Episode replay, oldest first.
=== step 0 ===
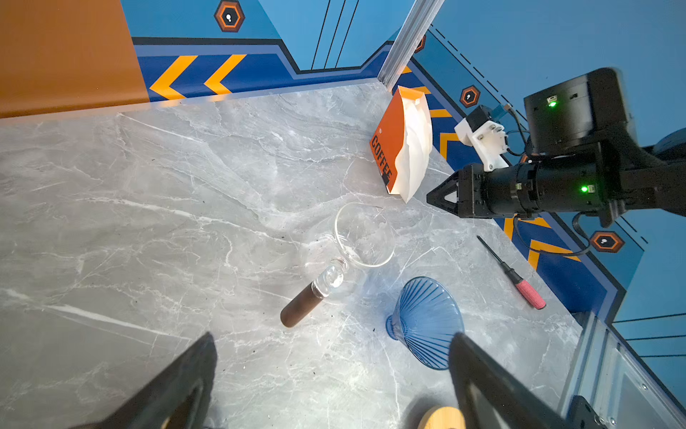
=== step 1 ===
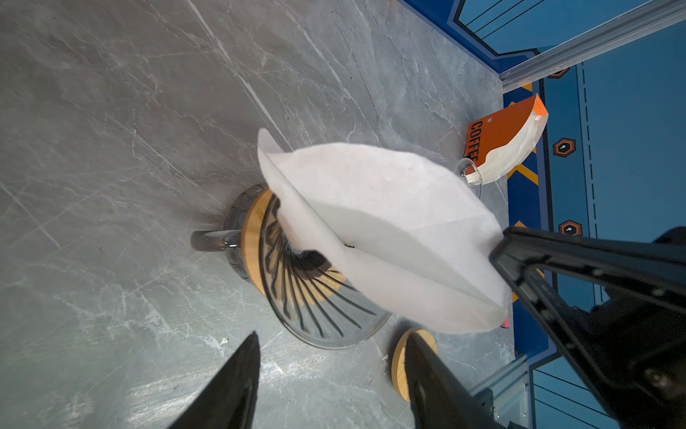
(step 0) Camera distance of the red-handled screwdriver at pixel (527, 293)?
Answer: Around 46.4 cm.
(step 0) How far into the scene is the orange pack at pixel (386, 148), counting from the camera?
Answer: Roughly 46.5 cm from the viewpoint.
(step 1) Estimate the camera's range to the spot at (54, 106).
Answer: Its depth is about 19.5 cm.
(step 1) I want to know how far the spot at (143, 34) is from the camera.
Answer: Estimated at 23.0 cm.
